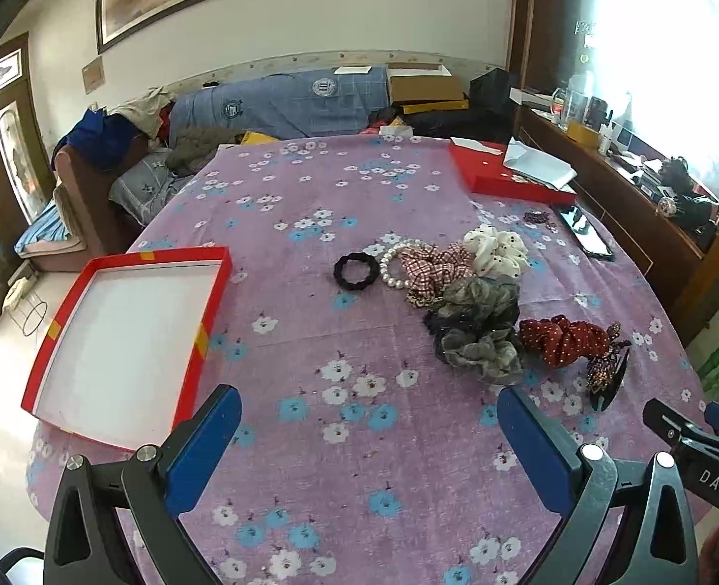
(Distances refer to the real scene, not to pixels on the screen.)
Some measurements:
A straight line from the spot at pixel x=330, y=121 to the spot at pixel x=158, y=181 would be 105.0 centimeters long.
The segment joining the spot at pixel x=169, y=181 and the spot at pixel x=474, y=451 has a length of 186.4 centimeters.
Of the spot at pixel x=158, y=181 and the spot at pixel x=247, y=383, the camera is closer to the spot at pixel x=247, y=383.
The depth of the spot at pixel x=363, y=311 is 32.1 centimeters.
